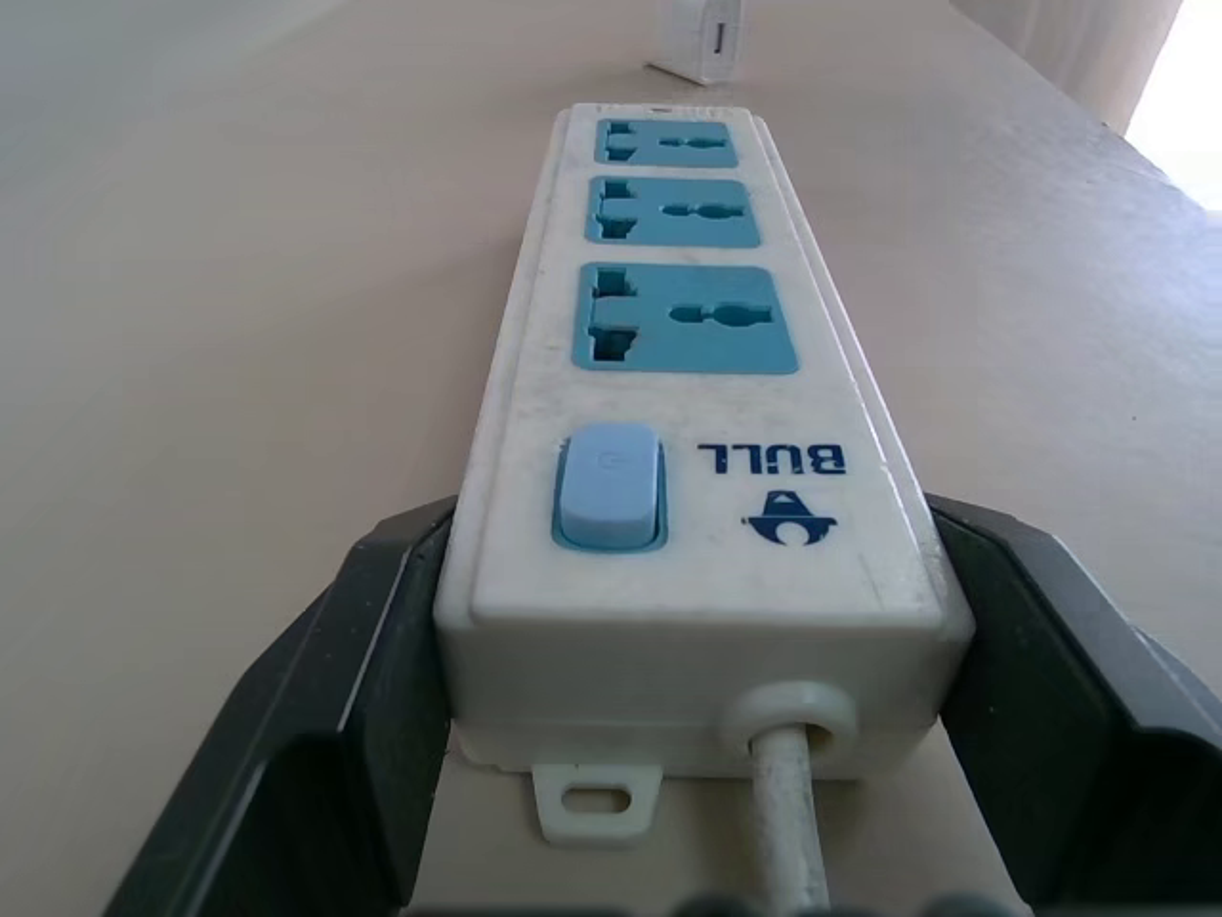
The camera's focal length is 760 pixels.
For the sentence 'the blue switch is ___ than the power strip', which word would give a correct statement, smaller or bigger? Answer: smaller
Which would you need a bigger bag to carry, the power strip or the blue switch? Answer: the power strip
